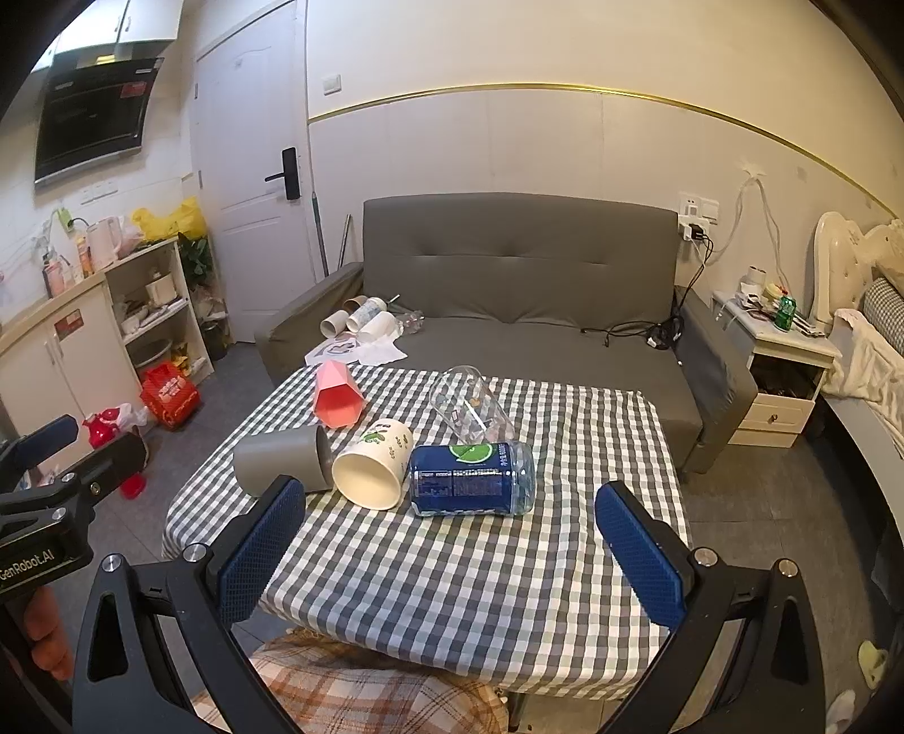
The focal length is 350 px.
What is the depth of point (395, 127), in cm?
109.1
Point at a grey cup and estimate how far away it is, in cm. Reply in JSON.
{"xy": [280, 461], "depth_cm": 31.6}
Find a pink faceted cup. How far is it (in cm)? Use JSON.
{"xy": [338, 393], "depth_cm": 43.7}
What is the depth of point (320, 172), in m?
1.264
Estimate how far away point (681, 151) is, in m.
0.839
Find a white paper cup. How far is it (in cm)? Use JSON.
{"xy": [374, 472], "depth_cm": 32.8}
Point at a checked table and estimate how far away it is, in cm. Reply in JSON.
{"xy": [452, 582], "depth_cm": 26.3}
